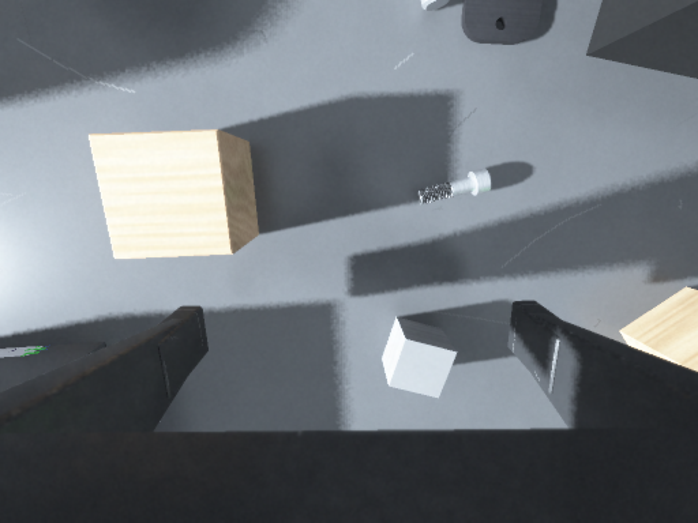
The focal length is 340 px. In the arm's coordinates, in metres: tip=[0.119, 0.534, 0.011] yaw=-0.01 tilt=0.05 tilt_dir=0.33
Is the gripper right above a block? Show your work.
Block: at (417, 357)
Spot straight below the gripper: (352, 296)
Error right in the picture ~ 0.023 m
Error up in the picture ~ -0.017 m
Picture right, in the arm's axes = (cos(yaw), sin(yaw)) = (cos(-0.01), sin(-0.01)) = (1.000, -0.010)
Picture up, in the arm's axes = (-sin(yaw), cos(yaw)) = (0.010, 1.000)
Move = error right * picture right + error up * picture up = 0.023 * (1.000, -0.010) + (-0.017) * (0.010, 1.000) = (0.023, -0.017) m
Goal = tip + move = (0.119, 0.534) + (0.023, -0.017) = (0.142, 0.517) m
Distance to move = sqrt(0.023**2 + (-0.017)**2) = 0.029 m
Lined up (within 0.02 m)? 0.029 >= 0.02, so no
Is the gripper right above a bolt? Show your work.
Bolt: at (458, 187)
Spot straight below the gripper: (352, 296)
Error right in the picture ~ 0.040 m
Error up in the picture ~ 0.045 m
Picture right, in the arm's axes = (cos(yaw), sin(yaw)) = (cos(-0.01), sin(-0.01)) = (1.000, -0.010)
Picture up, in the arm's axes = (-sin(yaw), cos(yaw)) = (0.010, 1.000)
Move = error right * picture right + error up * picture up = 0.040 * (1.000, -0.010) + 0.045 * (0.010, 1.000) = (0.040, 0.045) m
Goal = tip + move = (0.119, 0.534) + (0.040, 0.045) = (0.159, 0.579) m
Distance to move = sqrt(0.040**2 + 0.045**2) = 0.060 m
Lined up (within 0.02 m)? 0.060 >= 0.02, so no
